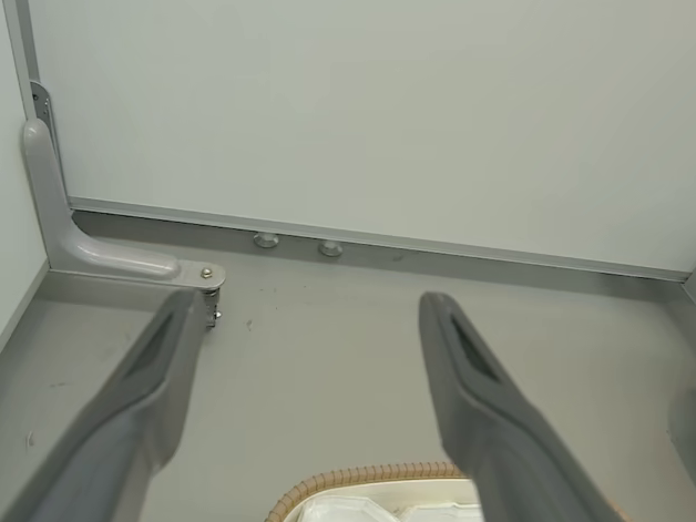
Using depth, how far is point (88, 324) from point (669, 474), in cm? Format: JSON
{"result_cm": 72.3}
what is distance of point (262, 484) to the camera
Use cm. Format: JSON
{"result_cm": 53.7}
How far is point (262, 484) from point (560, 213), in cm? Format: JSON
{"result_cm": 53.5}
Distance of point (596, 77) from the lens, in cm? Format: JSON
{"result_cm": 65.9}
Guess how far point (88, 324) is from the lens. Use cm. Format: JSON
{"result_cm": 64.5}
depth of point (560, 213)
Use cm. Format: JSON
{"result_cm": 77.8}
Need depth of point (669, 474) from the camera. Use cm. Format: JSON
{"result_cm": 65.8}
